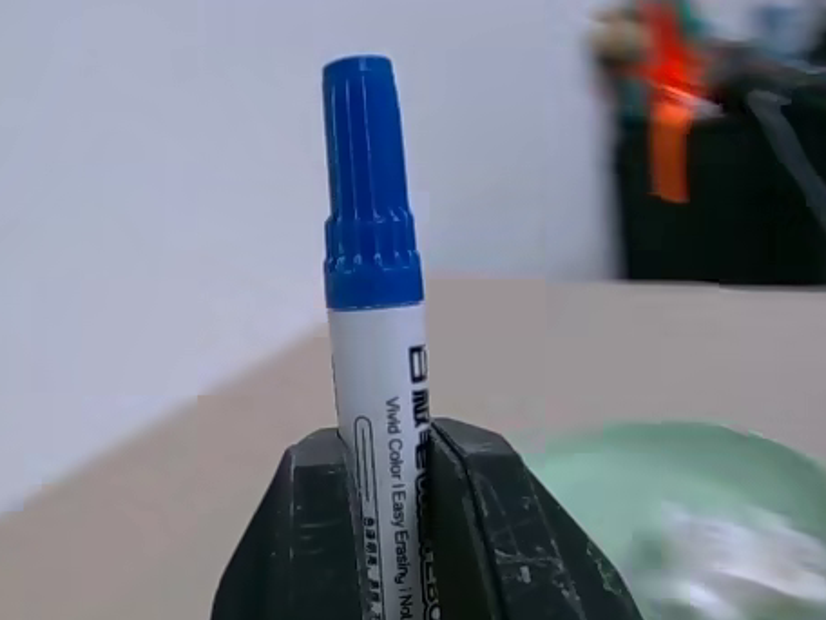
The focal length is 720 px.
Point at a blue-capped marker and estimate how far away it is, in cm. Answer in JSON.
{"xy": [372, 249], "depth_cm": 9.0}
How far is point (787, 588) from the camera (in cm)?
30.4
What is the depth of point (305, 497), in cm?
7.7
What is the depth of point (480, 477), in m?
0.080
